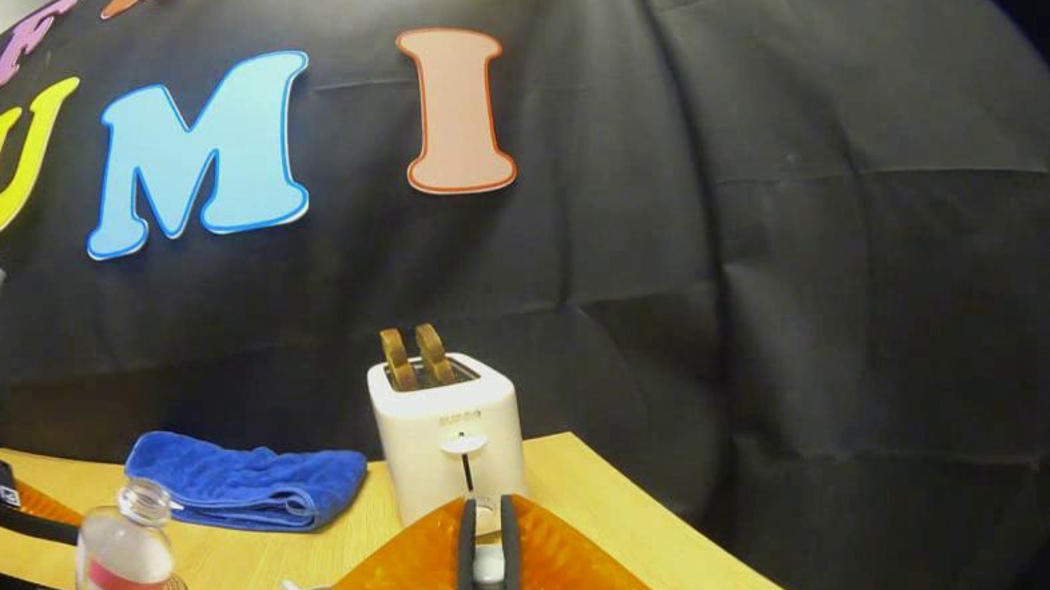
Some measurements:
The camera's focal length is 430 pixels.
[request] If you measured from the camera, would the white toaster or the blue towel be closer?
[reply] white toaster
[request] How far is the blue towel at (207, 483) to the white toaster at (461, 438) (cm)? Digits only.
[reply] 36.0
